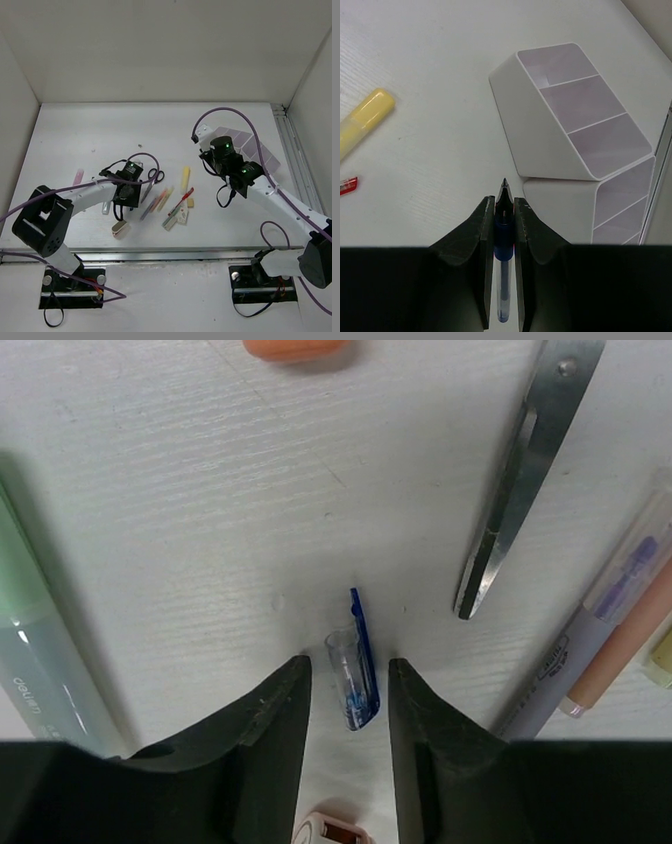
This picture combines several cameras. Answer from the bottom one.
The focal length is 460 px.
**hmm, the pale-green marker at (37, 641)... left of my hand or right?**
left

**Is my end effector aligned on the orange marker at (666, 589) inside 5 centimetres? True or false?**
false

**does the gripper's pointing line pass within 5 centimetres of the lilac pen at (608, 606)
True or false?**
false

